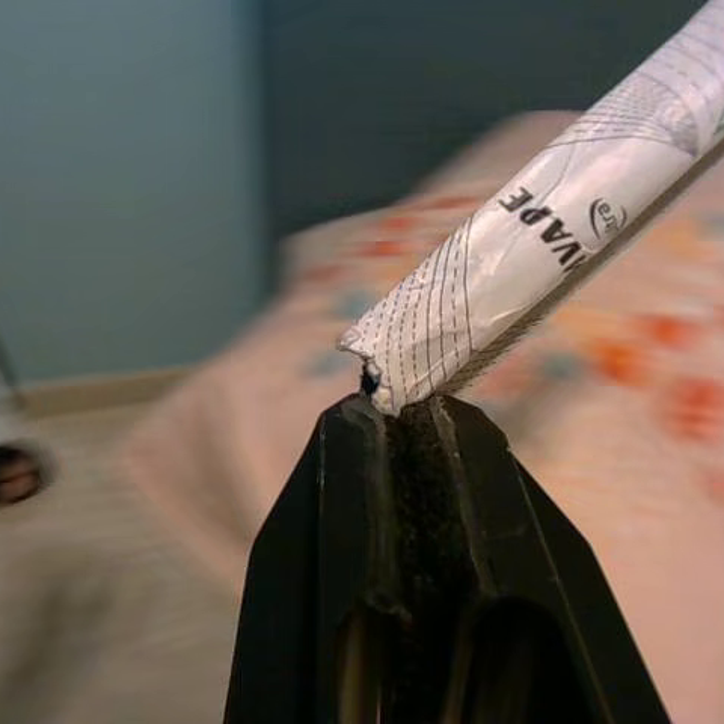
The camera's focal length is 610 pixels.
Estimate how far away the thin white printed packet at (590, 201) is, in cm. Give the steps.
Physical span ≈ 1.9 cm
Opposite edges: (544, 149), (622, 237)
Span in pixels = √((622 - 544)² + (237 - 149)²) = 118 px
Depth = focal length · physical span / span in pixels = 610 · 1.9 / 118 = 9.8 cm
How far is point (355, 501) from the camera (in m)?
0.069
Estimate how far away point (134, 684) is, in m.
0.795
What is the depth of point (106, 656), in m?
0.810
